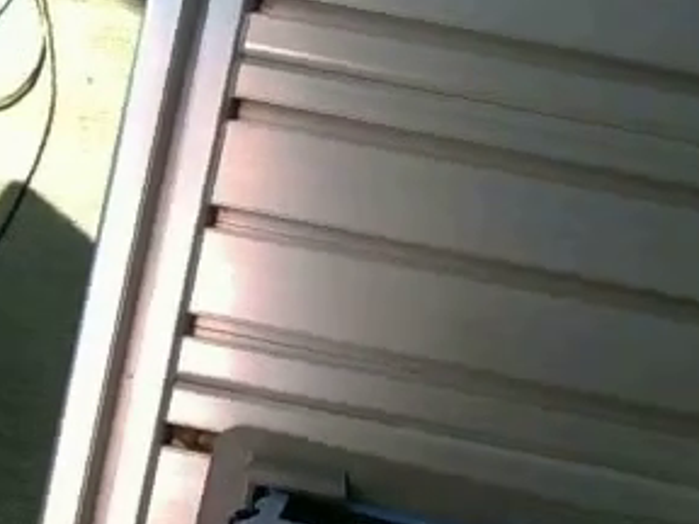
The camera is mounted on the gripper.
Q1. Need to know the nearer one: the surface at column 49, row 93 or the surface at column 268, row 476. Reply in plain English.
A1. The closer one is the surface at column 268, row 476.

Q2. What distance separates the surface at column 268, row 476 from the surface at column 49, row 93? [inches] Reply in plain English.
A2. 39.9 in

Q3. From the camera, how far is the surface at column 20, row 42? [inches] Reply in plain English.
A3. I'd estimate 48.2 in.

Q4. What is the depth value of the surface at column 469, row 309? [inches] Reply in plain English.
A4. Approximately 13.6 in.

